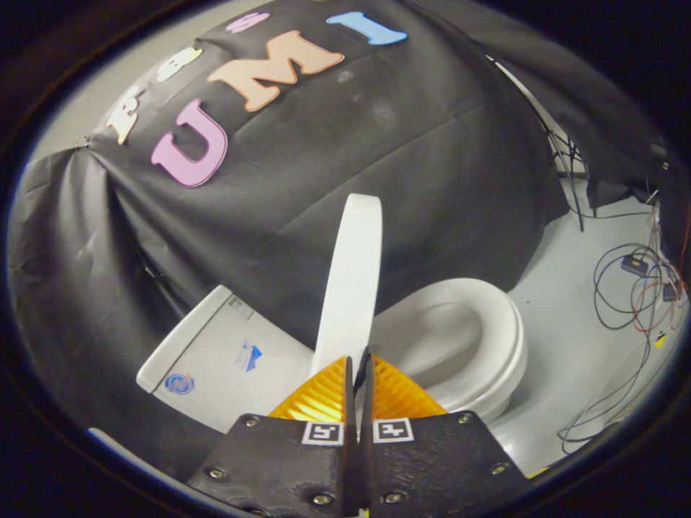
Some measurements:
Compute the depth of the toilet seat at (x=496, y=338) in camera coordinates.
around 26.5 centimetres

what depth is the black cloth wall at (x=323, y=180) at
around 64.7 centimetres

What is the depth value of the cistern at (x=215, y=352)?
around 35.3 centimetres

Please identify which of point (x=399, y=105) and point (x=251, y=256) is nearest the camera.
point (x=399, y=105)

Identify the one closer to the camera: point (x=432, y=307) or point (x=160, y=306).
point (x=432, y=307)

Compute the depth of point (x=482, y=203) in camera coordinates.
around 62.9 centimetres

Point (x=354, y=95): less than 30 centimetres from camera? True or false?
false

What's the depth of point (x=235, y=374) in this frame?
around 35.0 centimetres

